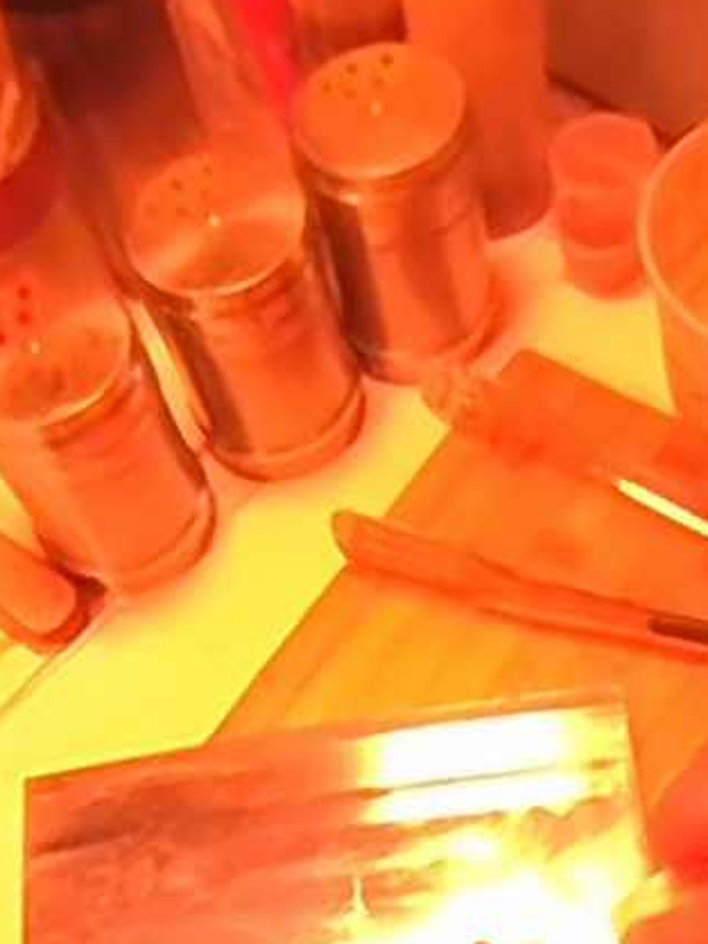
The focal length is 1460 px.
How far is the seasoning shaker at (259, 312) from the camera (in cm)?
52.0
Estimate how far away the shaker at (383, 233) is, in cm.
52.7
